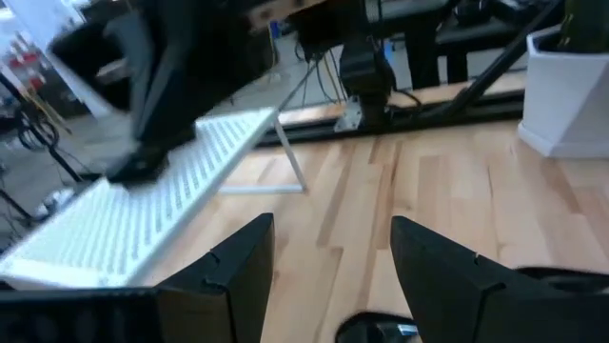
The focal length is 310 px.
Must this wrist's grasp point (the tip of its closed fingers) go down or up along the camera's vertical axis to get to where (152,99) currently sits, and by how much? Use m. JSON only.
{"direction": "up", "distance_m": 0.054}

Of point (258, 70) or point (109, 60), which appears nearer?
point (258, 70)

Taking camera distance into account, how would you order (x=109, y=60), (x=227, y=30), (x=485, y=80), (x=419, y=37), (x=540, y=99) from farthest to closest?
(x=419, y=37) → (x=485, y=80) → (x=540, y=99) → (x=109, y=60) → (x=227, y=30)

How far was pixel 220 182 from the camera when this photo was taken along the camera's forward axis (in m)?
0.350

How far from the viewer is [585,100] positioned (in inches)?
13.81

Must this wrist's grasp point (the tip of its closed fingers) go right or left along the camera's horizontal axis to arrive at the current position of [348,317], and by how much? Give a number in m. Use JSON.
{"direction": "right", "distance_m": 0.034}

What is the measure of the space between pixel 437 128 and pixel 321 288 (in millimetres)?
365

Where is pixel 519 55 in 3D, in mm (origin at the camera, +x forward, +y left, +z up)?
(450, -313, 175)

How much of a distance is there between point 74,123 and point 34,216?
274.3 centimetres

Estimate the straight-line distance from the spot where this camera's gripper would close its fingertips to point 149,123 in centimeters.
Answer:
9.7

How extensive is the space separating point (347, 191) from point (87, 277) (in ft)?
1.157

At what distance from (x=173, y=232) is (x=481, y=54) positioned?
0.793 m

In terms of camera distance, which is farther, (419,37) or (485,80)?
(419,37)

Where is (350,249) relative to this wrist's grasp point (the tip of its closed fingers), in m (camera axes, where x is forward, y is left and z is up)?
(0.293, -0.047, -0.079)

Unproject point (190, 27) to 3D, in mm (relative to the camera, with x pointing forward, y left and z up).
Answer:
(150, 57, 72)

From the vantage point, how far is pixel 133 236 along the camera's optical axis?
0.300 meters

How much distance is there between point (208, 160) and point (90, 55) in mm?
200

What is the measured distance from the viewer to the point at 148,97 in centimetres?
14.7

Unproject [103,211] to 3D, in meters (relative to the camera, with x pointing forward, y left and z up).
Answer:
(0.364, 0.243, -0.045)

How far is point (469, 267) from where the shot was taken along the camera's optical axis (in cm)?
6.9

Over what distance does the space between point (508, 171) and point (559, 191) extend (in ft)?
0.213

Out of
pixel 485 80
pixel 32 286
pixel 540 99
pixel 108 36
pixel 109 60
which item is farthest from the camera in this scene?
pixel 485 80

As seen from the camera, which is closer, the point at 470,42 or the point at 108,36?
the point at 108,36

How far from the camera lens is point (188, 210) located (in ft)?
1.013

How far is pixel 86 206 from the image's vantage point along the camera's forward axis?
392 mm

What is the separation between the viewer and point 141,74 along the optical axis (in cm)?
15.9

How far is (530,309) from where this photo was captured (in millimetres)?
48
